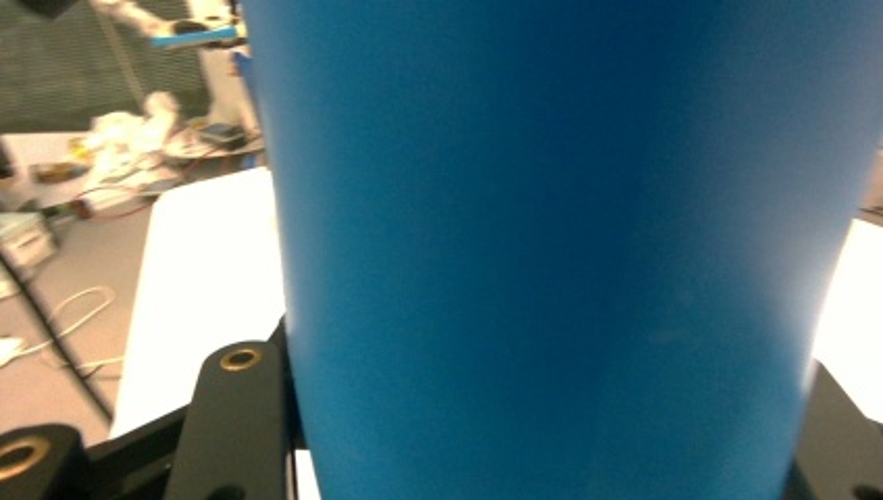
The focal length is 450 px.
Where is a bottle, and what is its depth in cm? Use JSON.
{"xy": [542, 240], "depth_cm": 4.3}
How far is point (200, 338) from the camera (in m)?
0.322
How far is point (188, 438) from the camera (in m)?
0.065
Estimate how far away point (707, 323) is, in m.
0.047
